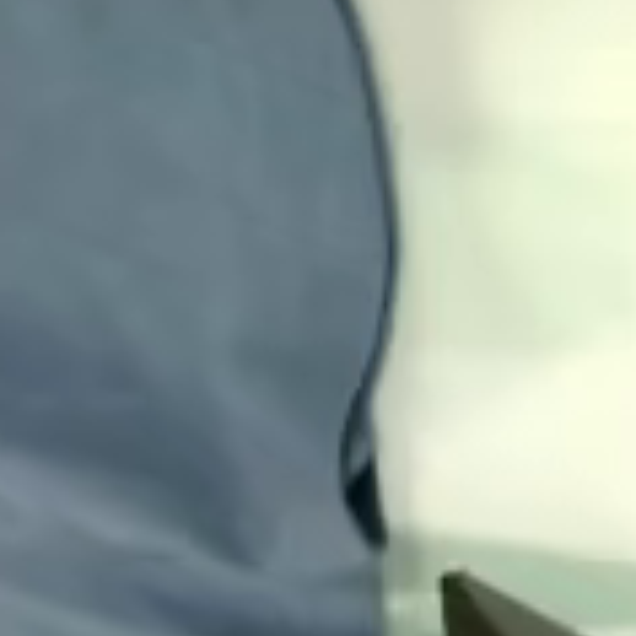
Can you measure the surface at x=617, y=51 to the surface at x=212, y=45 (inches)? Reply in plain English.
=> Best guess: 2.6 in.
I'm wondering how far the surface at x=132, y=72 is from the surface at x=633, y=584. Answer in inches. Reply in plain English.
=> My estimate is 5.1 in.
how far away is the surface at x=191, y=600 from the camera in this shot
Answer in inches. Reply in plain English.
=> That's 11.2 in.
Roughly how far is the surface at x=590, y=633 from the surface at x=288, y=105 in the actual scene (inches)? Reply in plain English.
=> They're about 4.6 in apart.
Between the surface at x=590, y=633 and the surface at x=212, y=45, which is further from where the shot was taken? Reply in plain English.
=> Looks like the surface at x=590, y=633.
How far is the surface at x=288, y=105 from me, looking through this camera (inches)? Reply in plain English.
=> It's about 8.2 in away.
